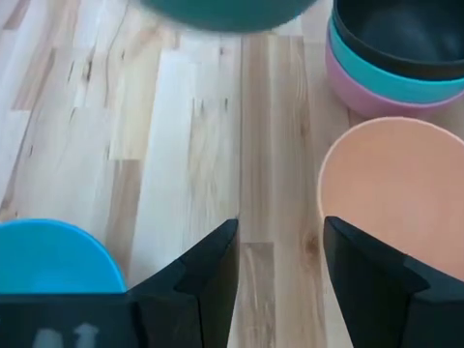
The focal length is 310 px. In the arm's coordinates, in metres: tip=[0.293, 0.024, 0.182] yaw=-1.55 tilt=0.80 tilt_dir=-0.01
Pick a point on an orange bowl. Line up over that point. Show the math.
Orange bowl: pixel (408, 184)
Going straight down, the gripper lands at: (256, 291)
Gap right in the picture ≈ 0.148 m
Gap up in the picture ≈ 0.097 m
Picture right, in the arm's axes = (cos(yaw), sin(yaw)) = (cos(-1.55), sin(-1.55)) = (0.021, -1.000)
Picture up, in the arm's axes = (-sin(yaw), cos(yaw)) = (1.000, 0.021)
Move = gap right * picture right + gap up * picture up = 0.148 * (0.021, -1.000) + 0.097 * (1.000, 0.021) = (0.100, -0.146) m
Goal = tip + move = (0.293, 0.024) + (0.100, -0.146) = (0.393, -0.122) m
Distance to move = sqrt(0.100^2 + (-0.146)^2) = 0.177 m
Lined up before the move (within 0.02 m)? 0.177 >= 0.02, so no
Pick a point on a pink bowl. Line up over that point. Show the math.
Pink bowl: pixel (369, 104)
Going straight down, the gripper lands at: (256, 291)
Gap right in the picture ≈ 0.108 m
Gap up in the picture ≈ 0.164 m
Picture right, in the arm's axes = (cos(yaw), sin(yaw)) = (cos(-1.55), sin(-1.55)) = (0.021, -1.000)
Picture up, in the arm's axes = (-sin(yaw), cos(yaw)) = (1.000, 0.021)
Move = gap right * picture right + gap up * picture up = 0.108 * (0.021, -1.000) + 0.164 * (1.000, 0.021) = (0.166, -0.105) m
Goal = tip + move = (0.293, 0.024) + (0.166, -0.105) = (0.459, -0.081) m
Distance to move = sqrt(0.166^2 + (-0.105)^2) = 0.196 m
Lined up before the move (within 0.02 m)? 0.196 >= 0.02, so no
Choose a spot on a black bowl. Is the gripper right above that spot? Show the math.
Black bowl: pixel (432, 40)
Going straight down, the gripper lands at: (256, 291)
Gap right in the picture ≈ 0.184 m
Gap up in the picture ≈ 0.242 m
Picture right, in the arm's axes = (cos(yaw), sin(yaw)) = (cos(-1.55), sin(-1.55)) = (0.021, -1.000)
Picture up, in the arm's axes = (-sin(yaw), cos(yaw)) = (1.000, 0.021)
Move = gap right * picture right + gap up * picture up = 0.184 * (0.021, -1.000) + 0.242 * (1.000, 0.021) = (0.246, -0.179) m
Goal = tip + move = (0.293, 0.024) + (0.246, -0.179) = (0.539, -0.155) m
Distance to move = sqrt(0.246^2 + (-0.179)^2) = 0.304 m
Lined up (within 0.02 m)? 0.304 >= 0.02, so no
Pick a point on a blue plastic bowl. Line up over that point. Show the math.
Blue plastic bowl: pixel (28, 256)
Going straight down, the gripper lands at: (256, 291)
Gap right in the picture ≈ -0.179 m
Gap up in the picture ≈ 0.019 m
Picture right, in the arm's axes = (cos(yaw), sin(yaw)) = (cos(-1.55), sin(-1.55)) = (0.021, -1.000)
Picture up, in the arm's axes = (-sin(yaw), cos(yaw)) = (1.000, 0.021)
Move = gap right * picture right + gap up * picture up = -0.179 * (0.021, -1.000) + 0.019 * (1.000, 0.021) = (0.015, 0.179) m
Goal = tip + move = (0.293, 0.024) + (0.015, 0.179) = (0.308, 0.203) m
Distance to move = sqrt(0.015^2 + 0.179^2) = 0.180 m
Lined up before the move (within 0.02 m)? 0.180 >= 0.02, so no
